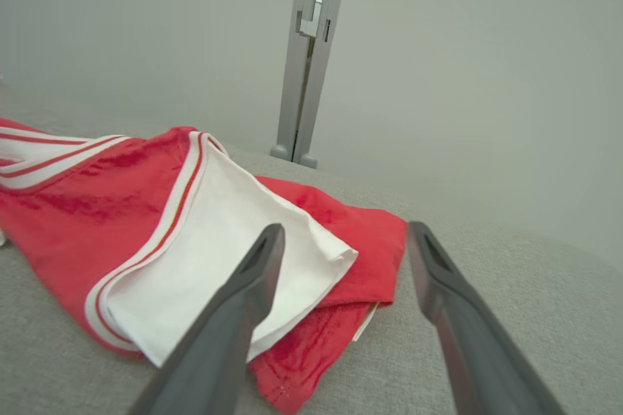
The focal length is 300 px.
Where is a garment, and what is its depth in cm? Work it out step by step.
Location: (134, 216)
Opposite edges: (111, 349), (193, 129)
Size in the image = √((193 - 111)² + (349 - 129)²) = 235 px
Real size ≈ 13.6 cm
Depth = focal length · real size / size in the image = 300 · 13.6 / 235 = 17.4 cm
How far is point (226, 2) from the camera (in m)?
0.541
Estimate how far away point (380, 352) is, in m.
0.195
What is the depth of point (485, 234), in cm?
35.3
